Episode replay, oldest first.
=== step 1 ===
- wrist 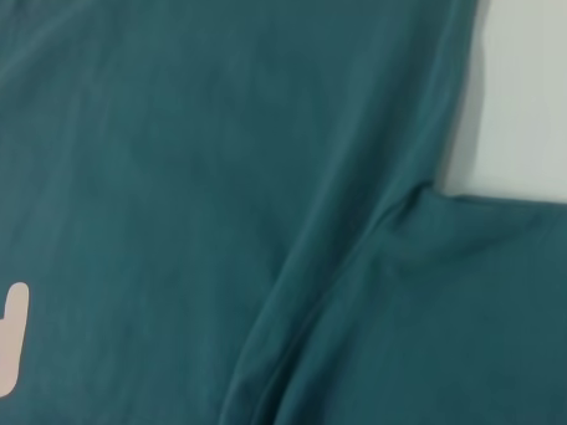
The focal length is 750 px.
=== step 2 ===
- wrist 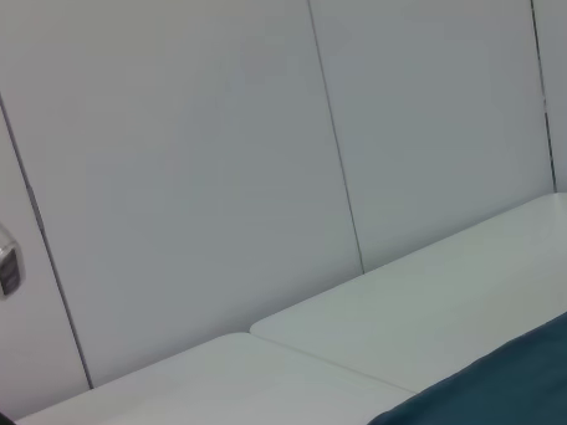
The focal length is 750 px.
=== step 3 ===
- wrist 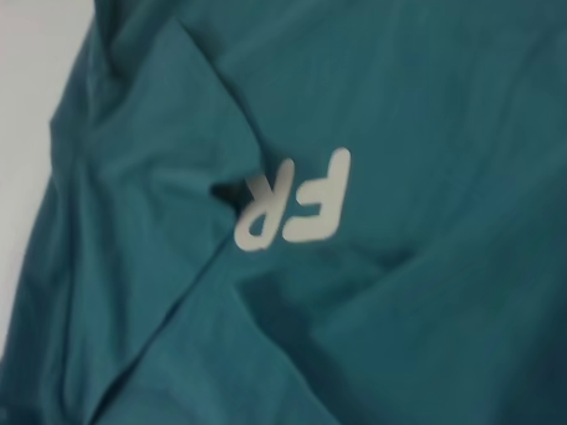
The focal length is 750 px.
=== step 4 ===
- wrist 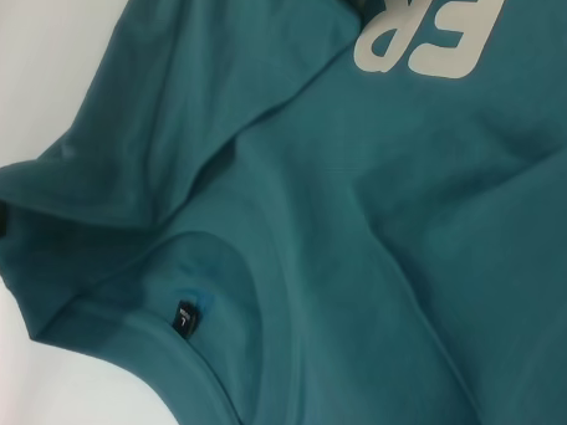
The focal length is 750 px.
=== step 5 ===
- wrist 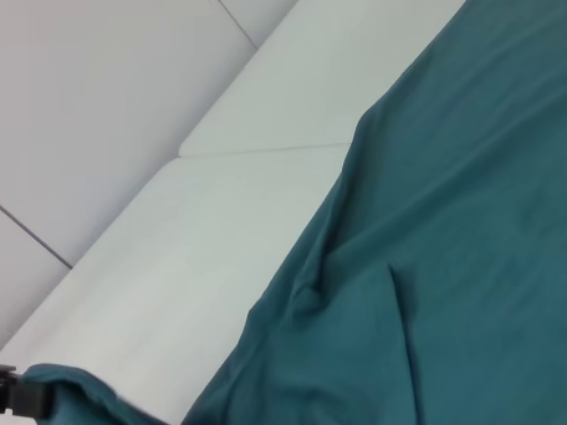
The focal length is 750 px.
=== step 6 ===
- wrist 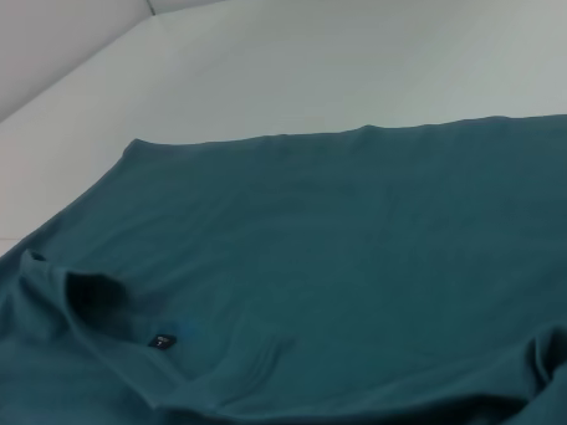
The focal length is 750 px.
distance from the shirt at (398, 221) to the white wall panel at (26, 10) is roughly 77.6 cm
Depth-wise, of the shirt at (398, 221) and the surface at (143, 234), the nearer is the shirt at (398, 221).
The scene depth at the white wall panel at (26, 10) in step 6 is 107.5 cm.
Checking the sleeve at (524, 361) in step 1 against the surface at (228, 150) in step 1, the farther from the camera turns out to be the surface at (228, 150) in step 1.
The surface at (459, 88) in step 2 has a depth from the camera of 107.7 cm.
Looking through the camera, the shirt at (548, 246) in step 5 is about 42.6 cm away.
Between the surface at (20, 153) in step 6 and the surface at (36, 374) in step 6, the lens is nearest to the surface at (36, 374) in step 6.
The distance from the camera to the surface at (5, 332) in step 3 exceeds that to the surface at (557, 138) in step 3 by 22.6 cm.
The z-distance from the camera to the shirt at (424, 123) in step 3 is 33.8 cm.
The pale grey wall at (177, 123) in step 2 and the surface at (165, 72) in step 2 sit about 5.7 cm from each other.
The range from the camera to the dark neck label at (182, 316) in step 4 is 36.9 cm.
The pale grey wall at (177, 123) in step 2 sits 87.2 cm from the camera.
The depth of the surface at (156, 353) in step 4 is 37.5 cm.
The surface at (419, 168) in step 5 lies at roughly 56.4 cm from the camera.
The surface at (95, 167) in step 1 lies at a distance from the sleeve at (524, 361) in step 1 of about 19.7 cm.
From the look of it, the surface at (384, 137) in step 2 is 102.2 cm from the camera.
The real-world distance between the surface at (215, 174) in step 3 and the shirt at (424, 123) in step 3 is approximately 12.3 cm.
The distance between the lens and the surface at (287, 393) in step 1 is 24.0 cm.
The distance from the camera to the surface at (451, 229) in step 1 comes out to 23.8 cm.
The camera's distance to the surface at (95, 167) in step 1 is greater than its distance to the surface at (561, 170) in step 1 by 9.6 cm.
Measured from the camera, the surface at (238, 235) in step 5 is 69.0 cm away.
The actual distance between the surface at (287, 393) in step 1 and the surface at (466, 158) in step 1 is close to 9.7 cm.
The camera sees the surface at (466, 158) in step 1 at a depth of 24.7 cm.
